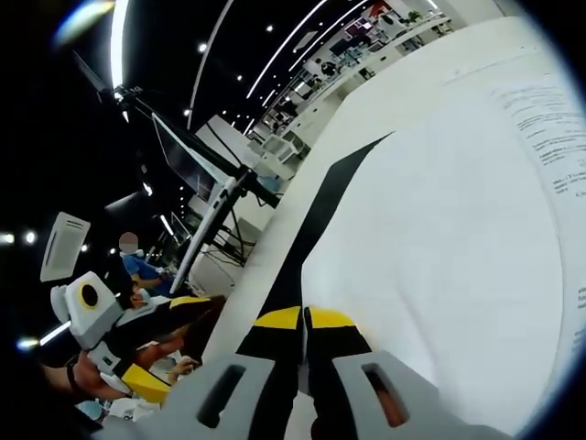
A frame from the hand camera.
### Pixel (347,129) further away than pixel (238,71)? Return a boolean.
false

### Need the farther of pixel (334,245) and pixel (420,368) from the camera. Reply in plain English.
Pixel (334,245), by depth.

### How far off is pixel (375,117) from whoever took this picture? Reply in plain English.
13.0 inches.

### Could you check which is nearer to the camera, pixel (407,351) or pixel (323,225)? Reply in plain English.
Pretty sure it's pixel (407,351).

